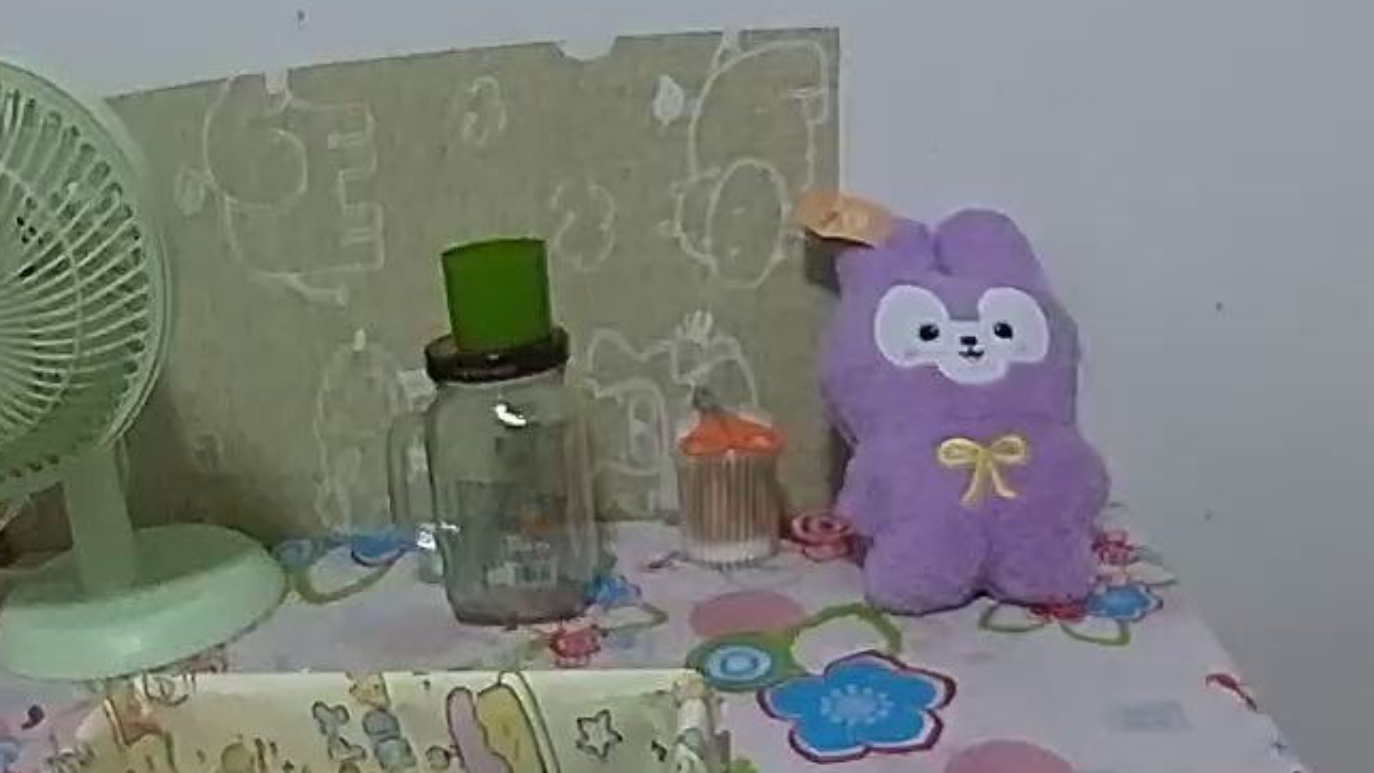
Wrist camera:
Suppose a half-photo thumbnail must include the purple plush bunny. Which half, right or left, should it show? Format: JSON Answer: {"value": "right"}
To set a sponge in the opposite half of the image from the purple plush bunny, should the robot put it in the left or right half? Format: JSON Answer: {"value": "left"}
